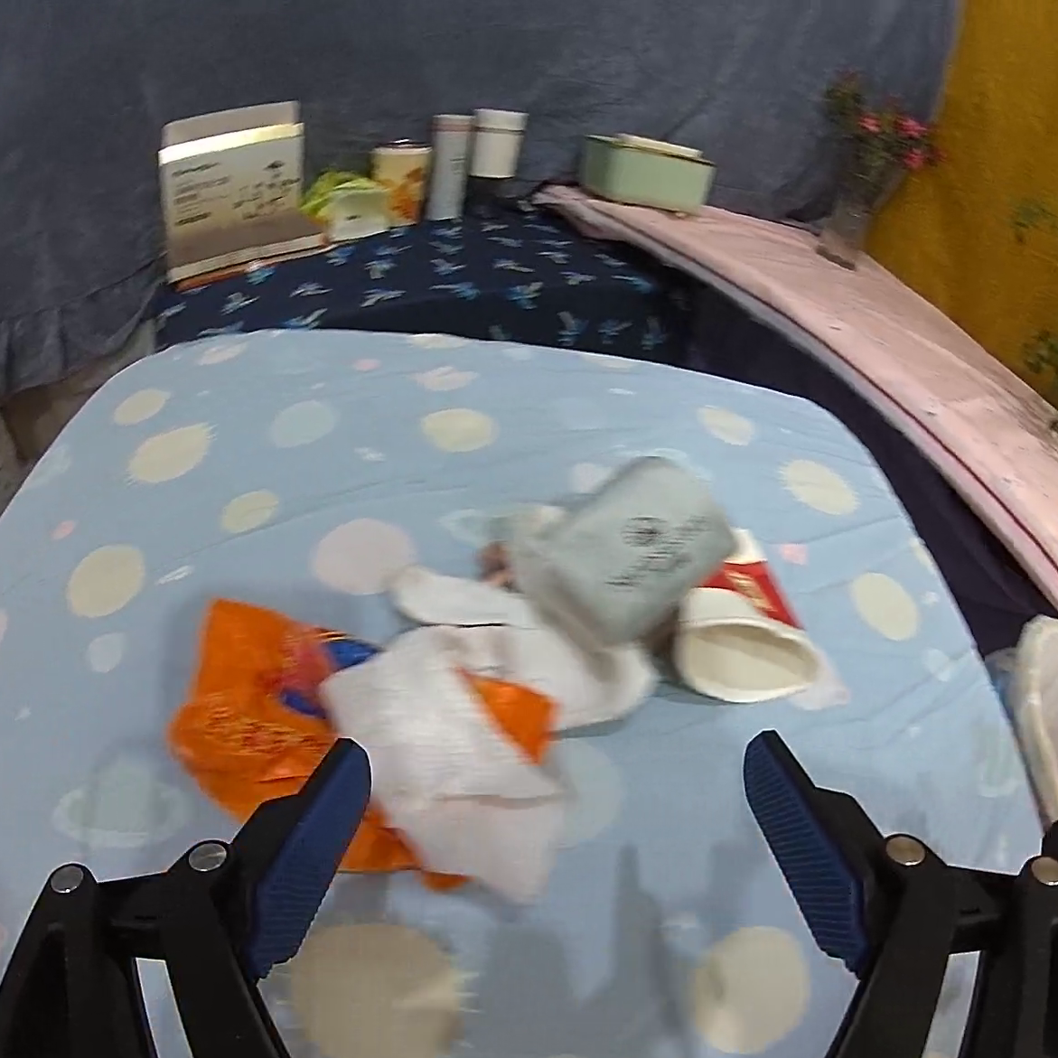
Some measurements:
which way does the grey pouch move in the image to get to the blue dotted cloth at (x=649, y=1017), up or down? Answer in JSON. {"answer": "down"}
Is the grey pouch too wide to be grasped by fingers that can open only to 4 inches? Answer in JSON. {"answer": false}
